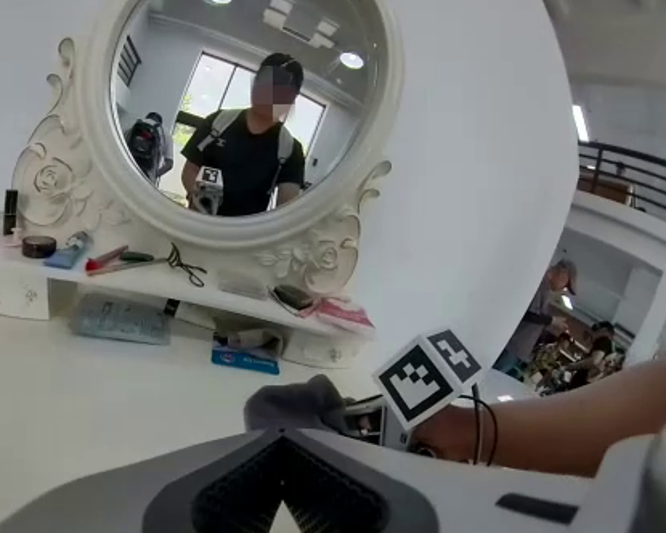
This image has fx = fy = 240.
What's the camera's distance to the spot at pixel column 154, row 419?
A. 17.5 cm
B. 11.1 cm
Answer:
A. 17.5 cm
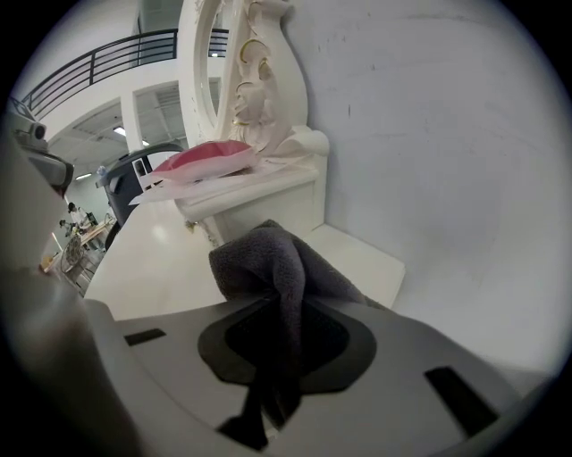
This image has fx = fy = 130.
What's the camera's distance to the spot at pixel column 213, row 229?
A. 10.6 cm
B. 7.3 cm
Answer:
A. 10.6 cm
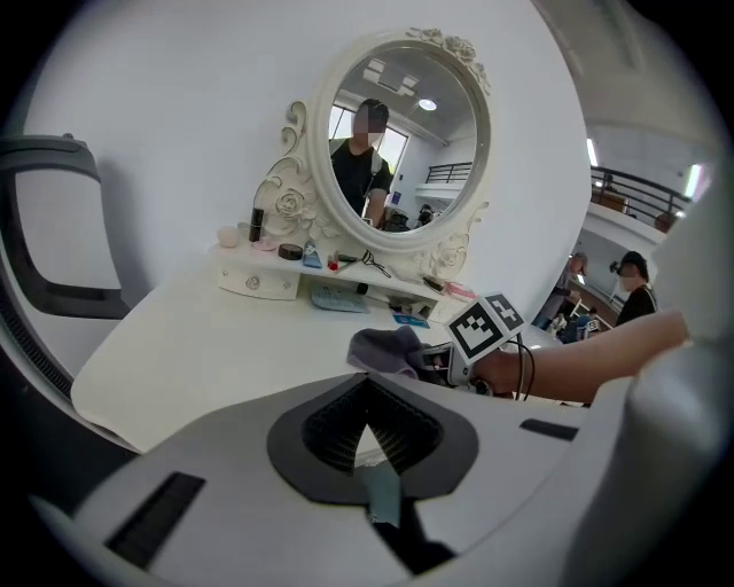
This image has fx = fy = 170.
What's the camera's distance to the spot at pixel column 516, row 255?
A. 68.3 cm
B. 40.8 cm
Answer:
A. 68.3 cm
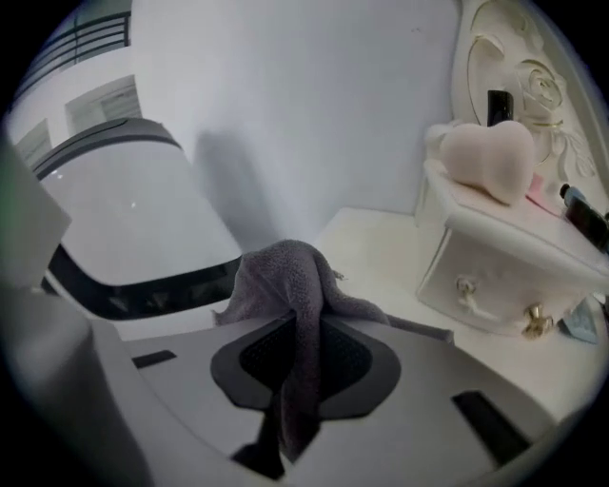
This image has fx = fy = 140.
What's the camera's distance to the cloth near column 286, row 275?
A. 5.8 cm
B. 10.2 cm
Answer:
B. 10.2 cm
